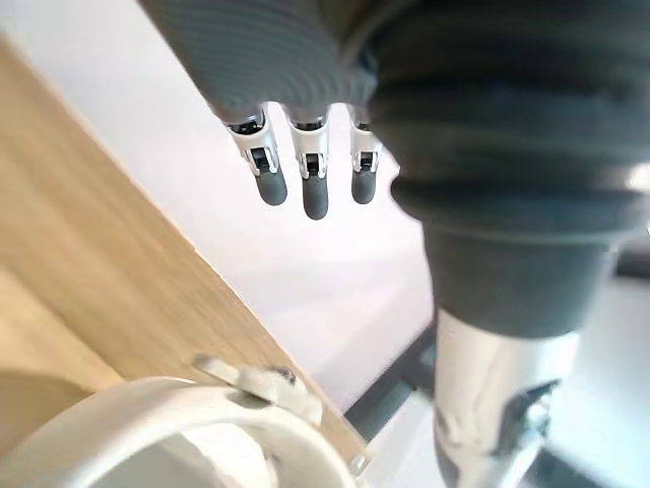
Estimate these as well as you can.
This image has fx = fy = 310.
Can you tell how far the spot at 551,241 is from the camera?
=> around 46 millimeters
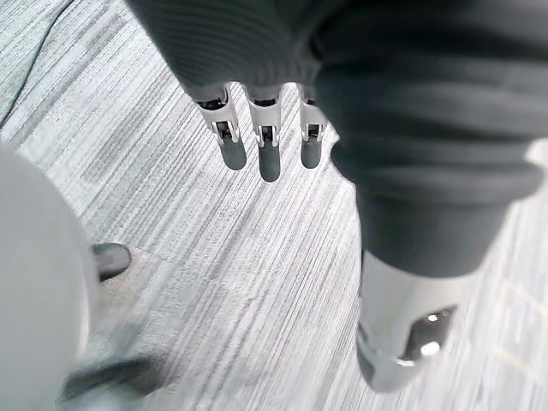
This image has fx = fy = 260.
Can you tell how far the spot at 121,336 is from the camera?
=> around 478 millimeters
